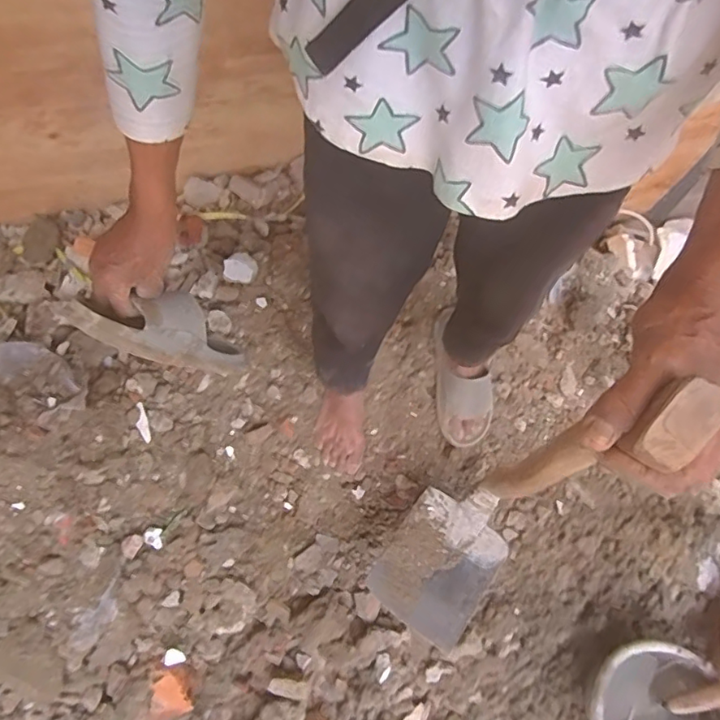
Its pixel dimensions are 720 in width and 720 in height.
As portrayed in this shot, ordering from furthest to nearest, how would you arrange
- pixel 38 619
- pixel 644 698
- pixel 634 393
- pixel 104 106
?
pixel 644 698
pixel 104 106
pixel 38 619
pixel 634 393

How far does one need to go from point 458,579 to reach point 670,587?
1.742 ft

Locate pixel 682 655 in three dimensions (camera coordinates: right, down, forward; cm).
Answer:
(57.8, 53.1, 100.5)

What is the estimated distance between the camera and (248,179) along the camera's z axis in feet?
3.71

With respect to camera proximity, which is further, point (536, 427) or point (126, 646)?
point (536, 427)

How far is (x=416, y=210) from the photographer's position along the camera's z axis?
1.645 ft

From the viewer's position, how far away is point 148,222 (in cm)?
50.6

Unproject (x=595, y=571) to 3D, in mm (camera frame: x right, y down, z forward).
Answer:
(473, 426, 1115)

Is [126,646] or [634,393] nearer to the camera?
[634,393]

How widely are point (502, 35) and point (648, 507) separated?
1.10 metres

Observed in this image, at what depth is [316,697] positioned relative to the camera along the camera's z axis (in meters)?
1.01

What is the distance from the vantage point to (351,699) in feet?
3.33

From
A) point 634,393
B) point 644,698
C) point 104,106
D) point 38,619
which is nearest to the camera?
point 634,393

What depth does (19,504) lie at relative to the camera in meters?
0.80

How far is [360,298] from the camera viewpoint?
0.60 metres

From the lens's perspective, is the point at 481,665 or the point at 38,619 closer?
the point at 38,619

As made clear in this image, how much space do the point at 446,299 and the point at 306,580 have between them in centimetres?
61.8

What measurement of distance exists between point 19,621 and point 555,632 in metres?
0.95

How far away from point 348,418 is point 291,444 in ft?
0.39

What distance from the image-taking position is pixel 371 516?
1.03m

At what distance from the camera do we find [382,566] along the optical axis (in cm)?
85.6

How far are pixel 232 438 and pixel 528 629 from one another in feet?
2.24

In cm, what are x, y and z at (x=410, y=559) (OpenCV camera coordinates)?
(8.0, 32.5, 88.4)
